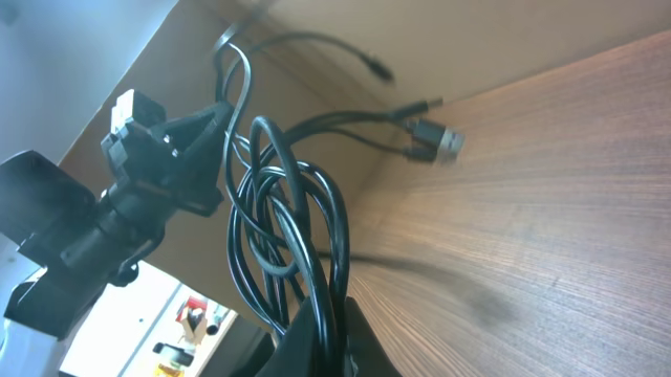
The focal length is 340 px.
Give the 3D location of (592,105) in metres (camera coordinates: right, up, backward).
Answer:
(0.377, 0.119, -0.487)

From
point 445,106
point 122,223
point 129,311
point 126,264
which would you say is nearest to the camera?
point 122,223

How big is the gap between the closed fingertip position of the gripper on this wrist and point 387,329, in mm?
538

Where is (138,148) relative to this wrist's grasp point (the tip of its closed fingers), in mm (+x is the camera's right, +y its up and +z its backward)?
(-164, 69, -193)

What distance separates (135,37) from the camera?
6.898 feet

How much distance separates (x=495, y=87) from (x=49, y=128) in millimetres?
2428

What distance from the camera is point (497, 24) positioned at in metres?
0.61

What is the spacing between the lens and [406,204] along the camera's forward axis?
2.580 feet

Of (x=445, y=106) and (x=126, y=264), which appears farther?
(x=445, y=106)

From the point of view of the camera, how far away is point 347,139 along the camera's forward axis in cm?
107.1

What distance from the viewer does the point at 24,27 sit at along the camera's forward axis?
76.95 inches

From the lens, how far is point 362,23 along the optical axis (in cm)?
80.4

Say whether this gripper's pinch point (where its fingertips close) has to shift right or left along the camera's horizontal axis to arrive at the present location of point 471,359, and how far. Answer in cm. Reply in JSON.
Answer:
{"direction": "right", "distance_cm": 17.1}

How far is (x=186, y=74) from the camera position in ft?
3.13

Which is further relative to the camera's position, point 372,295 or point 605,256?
point 372,295

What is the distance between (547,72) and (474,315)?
46.9 cm

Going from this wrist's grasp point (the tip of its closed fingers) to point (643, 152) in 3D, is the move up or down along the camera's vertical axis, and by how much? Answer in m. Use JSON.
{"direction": "up", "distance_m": 0.075}

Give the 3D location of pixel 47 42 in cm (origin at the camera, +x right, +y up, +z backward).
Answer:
(-167.5, 85.7, -198.4)

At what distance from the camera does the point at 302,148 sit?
104.4cm

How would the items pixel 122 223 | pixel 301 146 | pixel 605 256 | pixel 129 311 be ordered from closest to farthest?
pixel 122 223 → pixel 605 256 → pixel 301 146 → pixel 129 311

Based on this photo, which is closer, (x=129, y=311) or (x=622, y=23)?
(x=622, y=23)

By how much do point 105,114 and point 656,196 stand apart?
112.5 centimetres

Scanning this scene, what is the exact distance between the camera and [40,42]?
1.98m

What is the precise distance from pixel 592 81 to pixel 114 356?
283.9cm

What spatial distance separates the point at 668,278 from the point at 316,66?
3.126 feet

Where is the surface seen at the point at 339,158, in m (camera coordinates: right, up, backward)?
(0.022, 0.091, -1.064)

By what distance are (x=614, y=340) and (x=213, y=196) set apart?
396mm
